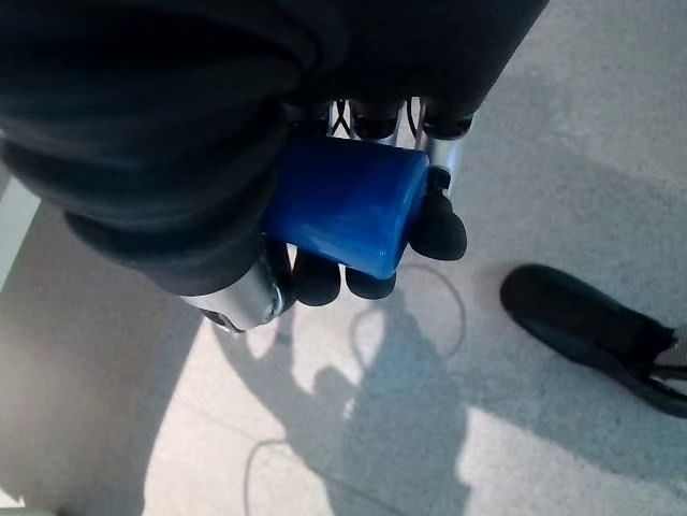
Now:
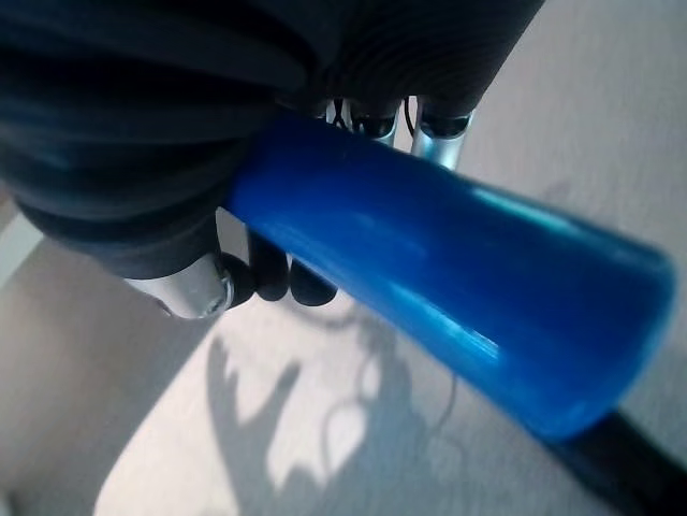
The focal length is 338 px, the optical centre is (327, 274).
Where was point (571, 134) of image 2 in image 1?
hidden
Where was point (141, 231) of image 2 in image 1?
on the gripper
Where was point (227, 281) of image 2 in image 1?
on the gripper
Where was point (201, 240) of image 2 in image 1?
on the gripper
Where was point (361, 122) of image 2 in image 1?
on the gripper
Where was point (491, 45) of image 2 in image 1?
on the gripper
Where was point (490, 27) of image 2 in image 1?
on the gripper
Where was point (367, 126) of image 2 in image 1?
on the gripper
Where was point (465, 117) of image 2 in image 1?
on the gripper
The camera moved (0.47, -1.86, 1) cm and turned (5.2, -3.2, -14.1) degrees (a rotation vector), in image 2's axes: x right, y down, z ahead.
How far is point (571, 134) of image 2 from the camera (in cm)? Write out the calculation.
In image 1: hidden, so can't triangulate
Depth by eye ≈ 40.1 cm
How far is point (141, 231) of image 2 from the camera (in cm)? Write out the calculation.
In image 1: it moves with the camera, so can't triangulate
Depth by eye ≈ 6.4 cm
